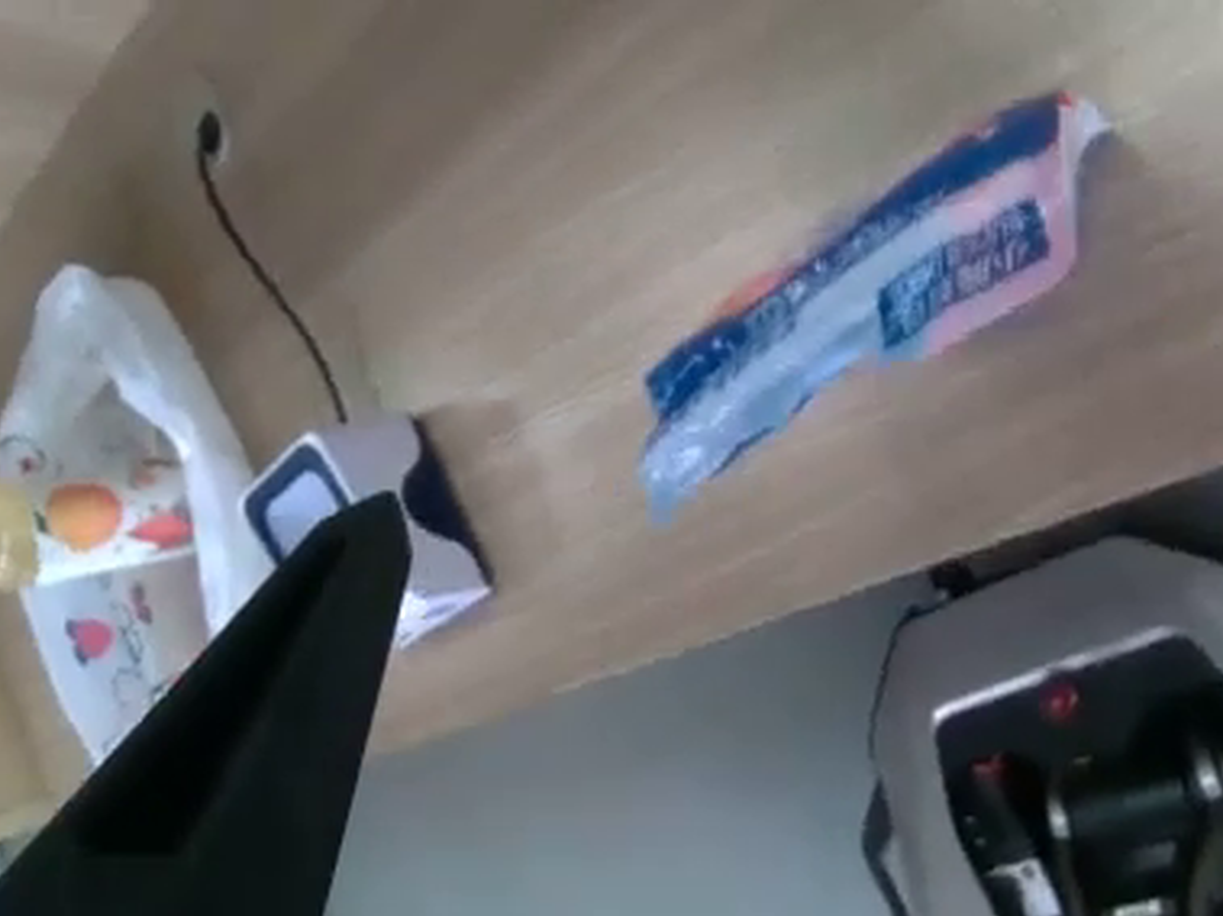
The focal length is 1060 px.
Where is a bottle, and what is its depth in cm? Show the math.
Pixel: (20, 533)
Edge pixels: (27, 478), (47, 582)
Size in pixels = sqrt((47 - 27)^2 + (582 - 478)^2) = 106 px
Real size ≈ 6.3 cm
Depth = focal length * real size / size in pixels = 1060 * 6.3 / 106 = 63.0 cm
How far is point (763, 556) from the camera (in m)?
0.480
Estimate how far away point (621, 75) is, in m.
0.470
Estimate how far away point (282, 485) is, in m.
0.561
